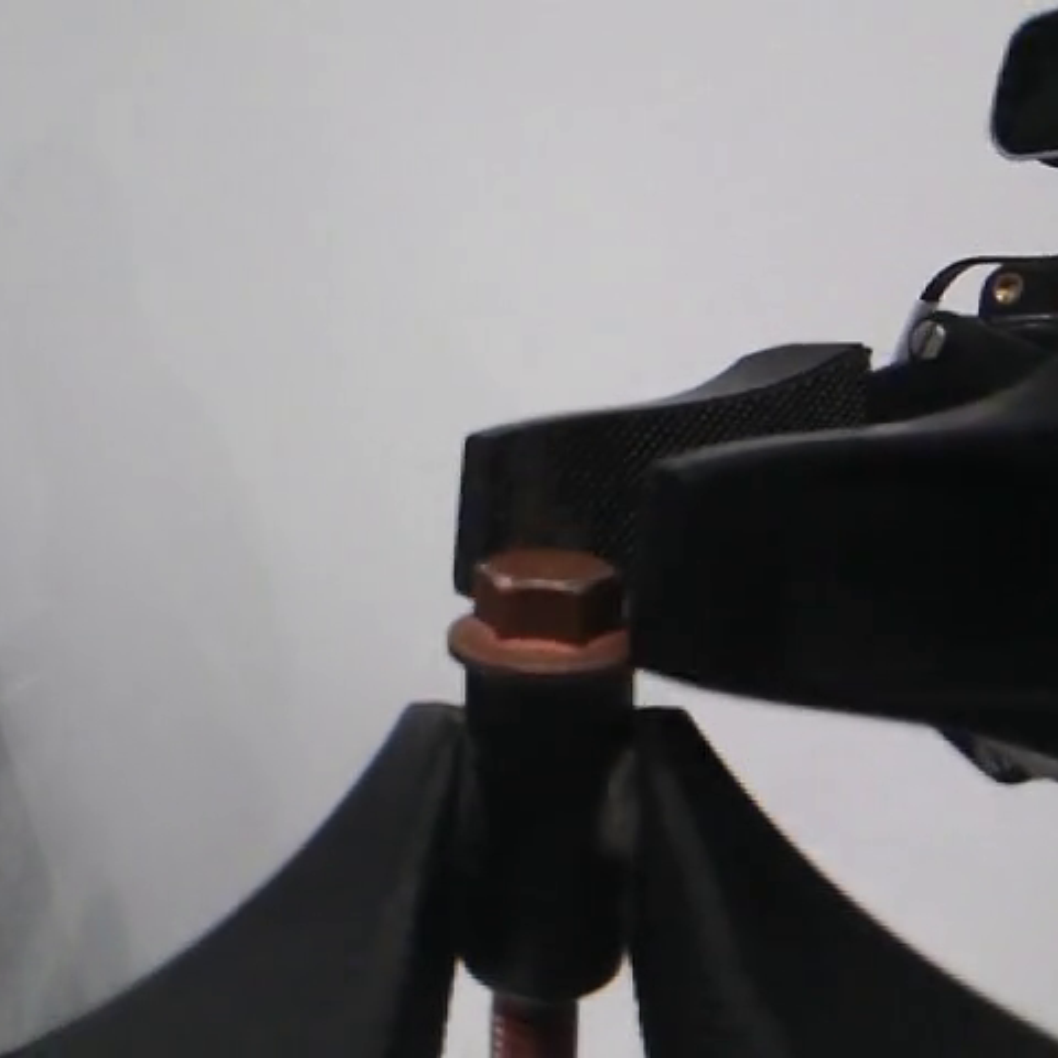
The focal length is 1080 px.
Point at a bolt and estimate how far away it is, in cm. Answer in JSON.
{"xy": [543, 602], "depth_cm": 10.4}
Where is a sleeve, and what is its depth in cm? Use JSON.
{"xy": [543, 847], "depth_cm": 10.2}
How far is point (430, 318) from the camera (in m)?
0.731
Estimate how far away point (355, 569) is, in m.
0.791
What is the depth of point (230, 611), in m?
0.872
